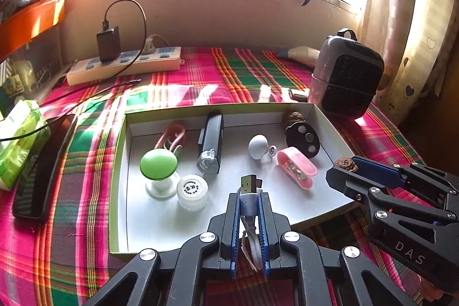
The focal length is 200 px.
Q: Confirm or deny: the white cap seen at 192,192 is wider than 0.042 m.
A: no
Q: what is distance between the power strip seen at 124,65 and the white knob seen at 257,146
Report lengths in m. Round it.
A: Best guess: 0.30 m.
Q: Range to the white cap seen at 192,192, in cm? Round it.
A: It's roughly 15 cm from the lens.
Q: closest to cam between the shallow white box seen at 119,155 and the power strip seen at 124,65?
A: The shallow white box, I think.
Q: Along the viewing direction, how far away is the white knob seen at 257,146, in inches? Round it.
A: Estimated at 8 in.
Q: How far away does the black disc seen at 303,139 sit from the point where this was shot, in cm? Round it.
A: I'd estimate 23 cm.
